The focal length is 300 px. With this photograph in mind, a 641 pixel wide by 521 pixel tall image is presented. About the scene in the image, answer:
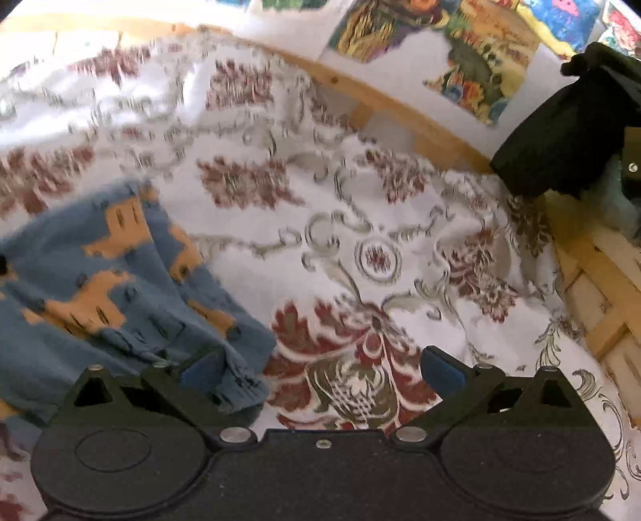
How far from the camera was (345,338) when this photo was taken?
0.222 metres

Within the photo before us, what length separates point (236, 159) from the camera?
0.431 m

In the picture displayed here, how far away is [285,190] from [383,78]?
22.36 inches

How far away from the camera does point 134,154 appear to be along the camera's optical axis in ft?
0.999

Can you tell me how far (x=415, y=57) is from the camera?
0.637 m

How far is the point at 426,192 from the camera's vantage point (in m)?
0.505

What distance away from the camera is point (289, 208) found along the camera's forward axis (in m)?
0.361

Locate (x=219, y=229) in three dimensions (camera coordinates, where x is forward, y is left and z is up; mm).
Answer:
(282, 105, 47)

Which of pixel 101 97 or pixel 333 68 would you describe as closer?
pixel 101 97

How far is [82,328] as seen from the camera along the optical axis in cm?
12.7

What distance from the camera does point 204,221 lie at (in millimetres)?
281

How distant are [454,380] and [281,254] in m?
0.226

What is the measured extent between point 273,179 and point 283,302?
256 mm

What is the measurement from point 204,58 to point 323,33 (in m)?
0.400

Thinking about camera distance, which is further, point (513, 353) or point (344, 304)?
point (513, 353)

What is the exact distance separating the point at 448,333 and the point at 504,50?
84.3cm

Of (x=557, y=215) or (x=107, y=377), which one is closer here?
(x=107, y=377)

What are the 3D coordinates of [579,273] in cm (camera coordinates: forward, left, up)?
(43.2, -50.4, 0.5)

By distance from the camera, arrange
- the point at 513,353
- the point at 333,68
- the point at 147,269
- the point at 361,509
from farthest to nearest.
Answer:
the point at 333,68
the point at 513,353
the point at 147,269
the point at 361,509

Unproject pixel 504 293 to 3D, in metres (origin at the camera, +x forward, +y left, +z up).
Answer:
(0.352, -0.243, -0.023)

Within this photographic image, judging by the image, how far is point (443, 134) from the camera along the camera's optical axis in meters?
0.687

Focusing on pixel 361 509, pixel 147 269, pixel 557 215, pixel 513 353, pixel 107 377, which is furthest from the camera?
pixel 557 215

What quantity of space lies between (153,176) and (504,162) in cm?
58.5
